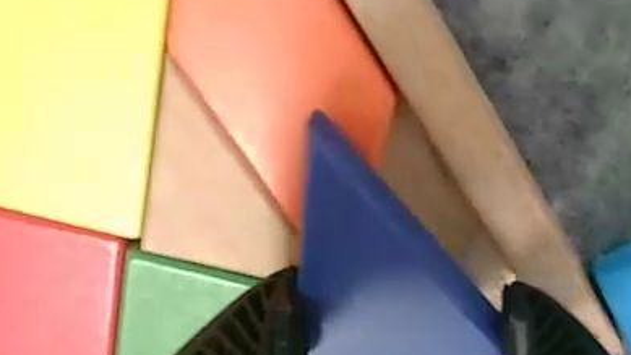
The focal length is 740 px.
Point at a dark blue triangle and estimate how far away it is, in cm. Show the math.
Pixel: (378, 281)
Opposite edges: (301, 290), (483, 296)
Size in the image = √((483 - 301)² + (296 - 290)²) = 182 px
Real size ≈ 2.9 cm
Depth = focal length · real size / size in the image = 740 · 2.9 / 182 = 11.8 cm
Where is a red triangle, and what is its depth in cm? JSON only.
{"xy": [8, 315], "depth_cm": 14.0}
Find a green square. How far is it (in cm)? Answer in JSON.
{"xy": [177, 315], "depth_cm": 13.8}
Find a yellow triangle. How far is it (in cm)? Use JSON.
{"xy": [39, 72], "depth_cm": 11.9}
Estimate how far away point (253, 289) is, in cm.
11.6
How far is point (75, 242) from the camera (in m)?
0.132
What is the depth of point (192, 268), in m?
0.135
